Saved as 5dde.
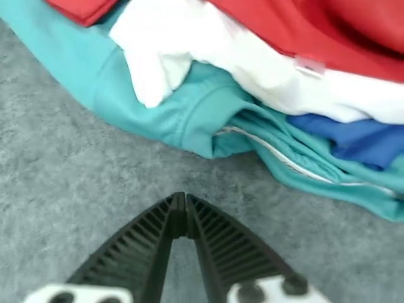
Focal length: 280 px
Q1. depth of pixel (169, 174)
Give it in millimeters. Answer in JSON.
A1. {"value_mm": 162}

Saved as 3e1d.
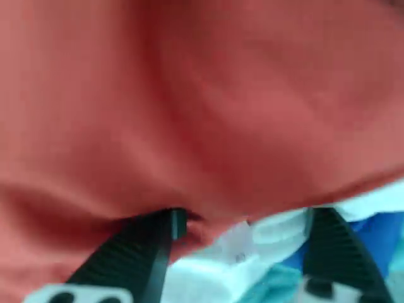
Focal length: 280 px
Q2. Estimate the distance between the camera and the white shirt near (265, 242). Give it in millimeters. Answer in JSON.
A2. {"value_mm": 145}

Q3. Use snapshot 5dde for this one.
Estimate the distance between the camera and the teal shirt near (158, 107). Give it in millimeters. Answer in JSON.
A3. {"value_mm": 144}

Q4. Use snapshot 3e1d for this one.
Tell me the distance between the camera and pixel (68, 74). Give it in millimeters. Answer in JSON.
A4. {"value_mm": 96}

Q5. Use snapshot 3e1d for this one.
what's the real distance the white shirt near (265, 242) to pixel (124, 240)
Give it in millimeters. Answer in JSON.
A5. {"value_mm": 77}

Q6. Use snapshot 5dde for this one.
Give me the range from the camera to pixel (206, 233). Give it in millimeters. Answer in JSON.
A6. {"value_mm": 104}

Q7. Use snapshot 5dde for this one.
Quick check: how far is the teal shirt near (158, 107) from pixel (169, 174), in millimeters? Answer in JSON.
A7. {"value_mm": 40}

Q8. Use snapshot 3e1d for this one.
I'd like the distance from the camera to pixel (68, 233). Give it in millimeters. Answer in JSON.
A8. {"value_mm": 129}

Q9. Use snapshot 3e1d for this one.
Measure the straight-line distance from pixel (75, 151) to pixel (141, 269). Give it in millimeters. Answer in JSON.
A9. {"value_mm": 51}

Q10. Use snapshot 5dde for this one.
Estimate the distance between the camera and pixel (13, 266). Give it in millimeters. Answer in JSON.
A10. {"value_mm": 140}

